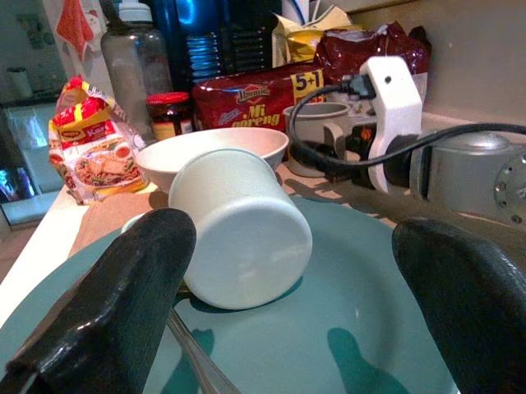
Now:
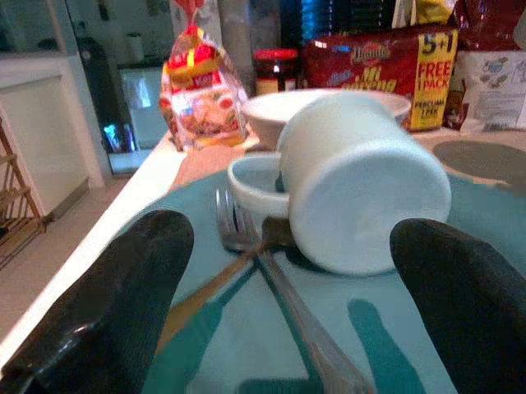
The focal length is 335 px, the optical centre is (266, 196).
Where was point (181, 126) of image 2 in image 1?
[77, 180]
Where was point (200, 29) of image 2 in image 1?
[85, 82]
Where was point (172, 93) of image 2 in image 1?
[62, 148]
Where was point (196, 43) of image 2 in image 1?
[82, 97]
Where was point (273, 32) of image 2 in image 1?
[163, 74]
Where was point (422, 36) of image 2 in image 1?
[294, 75]
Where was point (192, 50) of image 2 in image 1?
[79, 104]
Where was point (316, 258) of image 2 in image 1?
[209, 298]
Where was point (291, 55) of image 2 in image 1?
[182, 98]
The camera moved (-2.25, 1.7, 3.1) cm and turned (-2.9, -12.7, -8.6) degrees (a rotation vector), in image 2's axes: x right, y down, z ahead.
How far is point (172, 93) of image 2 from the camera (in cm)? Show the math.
In image 1: (62, 148)
Lens distortion: small
Without the rotation = (62, 148) rotated by (2.9, 12.7, 8.6) degrees = (161, 114)
Parallax in y = 114 - 93 = 21 px
Pixels from centre = 114 - 196 = -82 px
Depth = (focal length * move down - pixels from centre * move ahead) / parallax = (335 * 1.7 - (-82) * 3.1) / 21 = (569.5 - (-254.2)) / 21 = 823.7 / 21 = 39.2 cm
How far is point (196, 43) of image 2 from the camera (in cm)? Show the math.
In image 1: (82, 97)
Lens distortion: small
Without the rotation = (82, 97) rotated by (2.9, 12.7, 8.6) degrees = (183, 68)
Parallax in y = 68 - 43 = 25 px
Pixels from centre = 68 - 196 = -128 px
Depth = (focal length * move down - pixels from centre * move ahead) / parallax = (335 * 1.7 - (-128) * 3.1) / 25 = (569.5 - (-396.8)) / 25 = 966.3 / 25 = 38.7 cm
